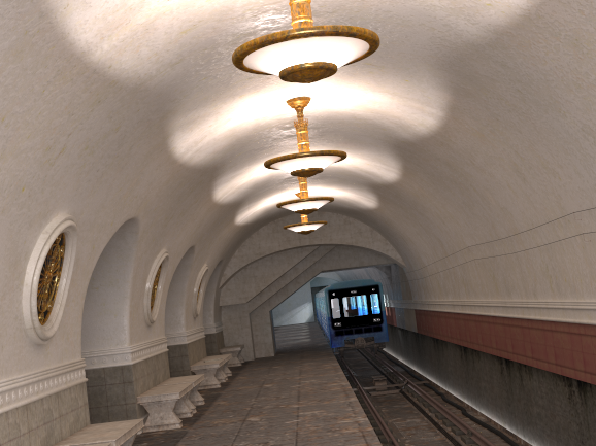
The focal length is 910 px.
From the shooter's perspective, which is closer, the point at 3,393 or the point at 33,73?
the point at 33,73

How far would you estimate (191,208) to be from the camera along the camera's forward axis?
47.9ft

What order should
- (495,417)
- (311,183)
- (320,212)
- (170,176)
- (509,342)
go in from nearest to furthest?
(170,176) < (509,342) < (495,417) < (311,183) < (320,212)

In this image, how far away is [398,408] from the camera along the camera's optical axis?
827 inches

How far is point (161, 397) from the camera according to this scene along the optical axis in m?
12.7

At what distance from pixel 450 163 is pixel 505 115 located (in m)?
3.36

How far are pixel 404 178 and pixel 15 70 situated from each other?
1059 cm

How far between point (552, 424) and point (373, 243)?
1309 cm

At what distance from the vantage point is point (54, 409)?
8.67m

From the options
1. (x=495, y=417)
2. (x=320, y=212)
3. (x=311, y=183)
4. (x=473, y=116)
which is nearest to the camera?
(x=473, y=116)

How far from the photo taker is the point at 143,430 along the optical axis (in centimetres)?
1272

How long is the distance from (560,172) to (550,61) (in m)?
2.14

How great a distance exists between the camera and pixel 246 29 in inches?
312

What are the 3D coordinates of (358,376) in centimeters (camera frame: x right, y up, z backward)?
(200, -511, -3027)

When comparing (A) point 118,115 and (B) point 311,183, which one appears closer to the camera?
(A) point 118,115

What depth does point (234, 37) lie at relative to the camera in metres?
8.05

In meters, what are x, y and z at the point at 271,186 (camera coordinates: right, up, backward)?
(-0.53, 0.72, -18.46)

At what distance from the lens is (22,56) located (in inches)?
225

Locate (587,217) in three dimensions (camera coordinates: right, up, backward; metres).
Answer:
(2.91, 0.05, -9.26)

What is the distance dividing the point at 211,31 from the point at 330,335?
26.7 metres

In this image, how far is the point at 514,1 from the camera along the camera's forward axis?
6759 millimetres

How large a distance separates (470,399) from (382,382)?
6409 mm

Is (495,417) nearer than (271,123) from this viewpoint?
No
